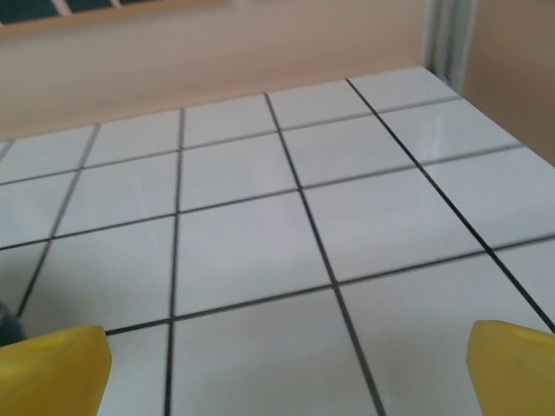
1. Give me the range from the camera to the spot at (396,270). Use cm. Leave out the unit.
24.1
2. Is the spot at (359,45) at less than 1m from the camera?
Yes
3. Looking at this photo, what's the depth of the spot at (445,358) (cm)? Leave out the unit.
19.6
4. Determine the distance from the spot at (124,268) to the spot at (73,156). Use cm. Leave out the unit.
19.5
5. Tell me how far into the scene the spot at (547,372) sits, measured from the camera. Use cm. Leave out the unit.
6.7
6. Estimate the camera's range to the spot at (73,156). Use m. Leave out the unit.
0.403
